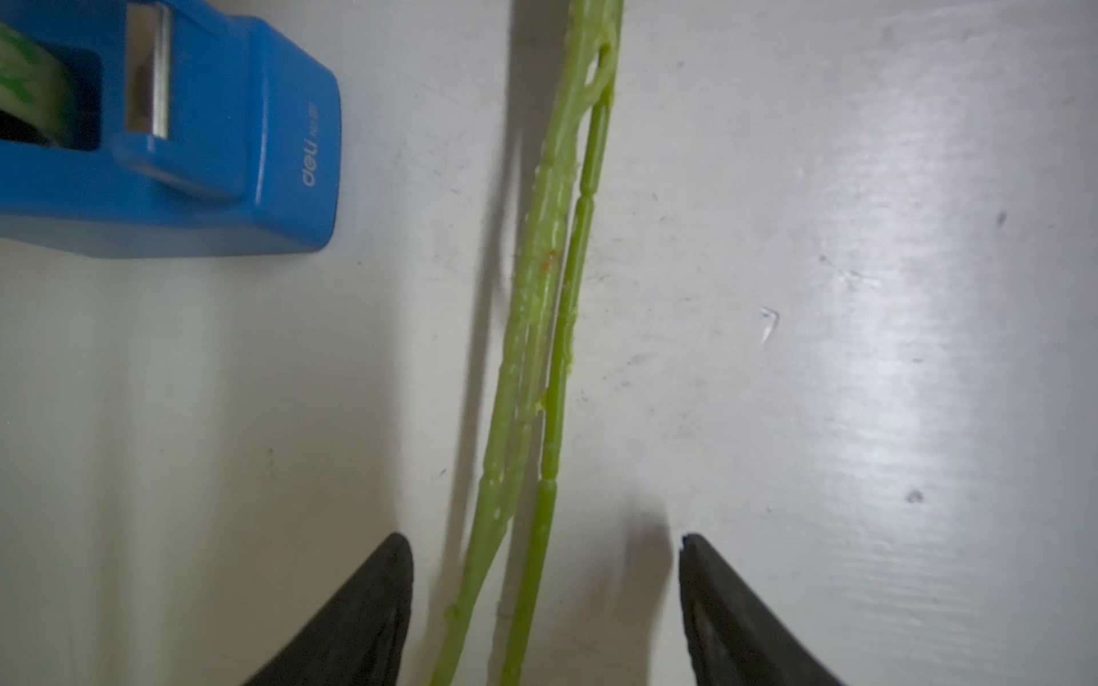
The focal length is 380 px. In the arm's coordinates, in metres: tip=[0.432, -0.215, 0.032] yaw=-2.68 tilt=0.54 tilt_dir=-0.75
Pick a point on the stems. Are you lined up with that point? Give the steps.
Stems: at (535, 357)
Spot straight below the gripper: (557, 533)
Gap right in the image ≈ -0.005 m
Gap up in the image ≈ 0.047 m
Image right, in the arm's axes = (cos(yaw), sin(yaw)) = (cos(-2.68), sin(-2.68)) = (-0.895, -0.445)
Image up, in the arm's axes = (-sin(yaw), cos(yaw)) = (0.445, -0.895)
Move = gap right × image right + gap up × image up = -0.005 × (-0.895, -0.445) + 0.047 × (0.445, -0.895) = (0.025, -0.040) m
New position = tip + move = (0.432, -0.215) + (0.025, -0.040) = (0.457, -0.255) m
Length of the move = √(0.025² + (-0.040)²) = 0.047 m
Lined up (within 0.02 m)? 0.047 ≥ 0.02, so no
